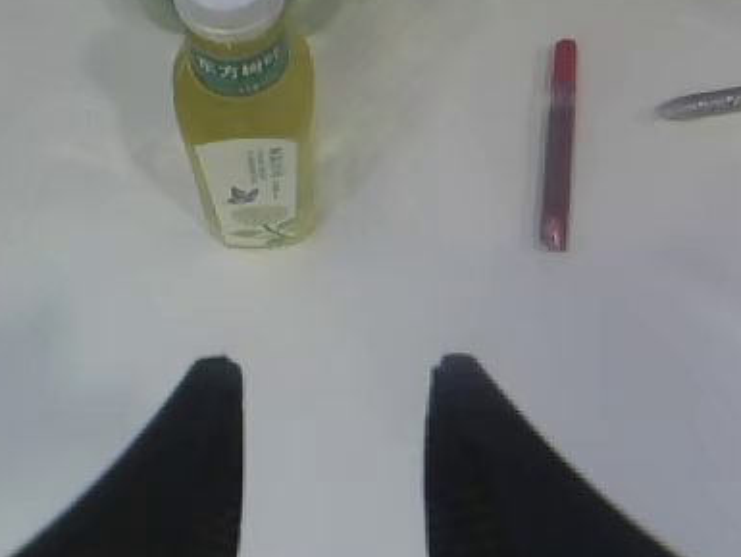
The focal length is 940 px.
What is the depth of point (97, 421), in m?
0.47
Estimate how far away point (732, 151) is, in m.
0.53
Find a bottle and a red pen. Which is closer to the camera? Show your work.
Bottle: at (245, 78), depth ≈ 37.1 cm
Red pen: at (557, 174), depth ≈ 51.7 cm
Comparison: 37.1 < 51.7
Closer: bottle
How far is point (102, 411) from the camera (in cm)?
47.2
